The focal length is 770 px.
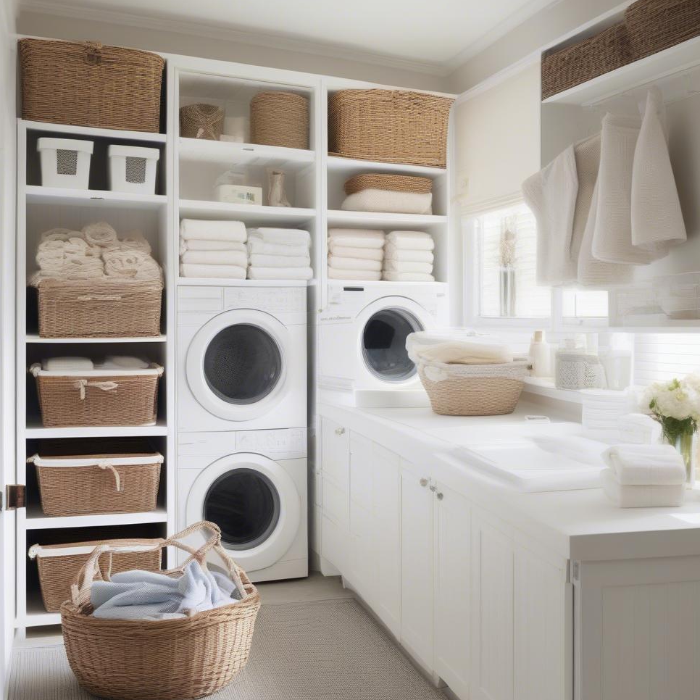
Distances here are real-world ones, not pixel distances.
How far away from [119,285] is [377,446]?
1.25 metres

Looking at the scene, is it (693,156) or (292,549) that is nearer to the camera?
(693,156)

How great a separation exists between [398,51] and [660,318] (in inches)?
92.8

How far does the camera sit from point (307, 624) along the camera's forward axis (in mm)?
3067

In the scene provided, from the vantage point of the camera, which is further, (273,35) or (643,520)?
(273,35)

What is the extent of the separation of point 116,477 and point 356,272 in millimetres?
1414

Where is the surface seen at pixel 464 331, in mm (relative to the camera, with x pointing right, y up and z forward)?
(507, 82, 3440)

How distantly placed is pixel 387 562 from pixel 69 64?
2.30 meters

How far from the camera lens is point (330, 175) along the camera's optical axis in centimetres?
391

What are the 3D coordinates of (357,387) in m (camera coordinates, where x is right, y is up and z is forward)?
(0.04, -0.18, 3.64)

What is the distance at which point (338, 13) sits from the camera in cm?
342

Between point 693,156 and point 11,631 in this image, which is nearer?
point 693,156

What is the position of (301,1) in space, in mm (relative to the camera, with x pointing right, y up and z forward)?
(-204, 1476, 3292)

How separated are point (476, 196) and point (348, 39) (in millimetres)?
975

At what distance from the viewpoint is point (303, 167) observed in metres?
3.72

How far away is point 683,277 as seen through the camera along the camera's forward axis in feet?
6.71

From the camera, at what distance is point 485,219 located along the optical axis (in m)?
3.81

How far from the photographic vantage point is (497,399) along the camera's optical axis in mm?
3111

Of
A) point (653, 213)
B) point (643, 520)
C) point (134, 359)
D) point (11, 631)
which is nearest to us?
point (643, 520)

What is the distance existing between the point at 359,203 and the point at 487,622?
222 centimetres

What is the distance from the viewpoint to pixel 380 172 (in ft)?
12.5

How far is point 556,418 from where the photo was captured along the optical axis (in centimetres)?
313

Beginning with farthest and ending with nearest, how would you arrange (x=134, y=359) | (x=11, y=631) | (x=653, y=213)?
(x=134, y=359) → (x=11, y=631) → (x=653, y=213)
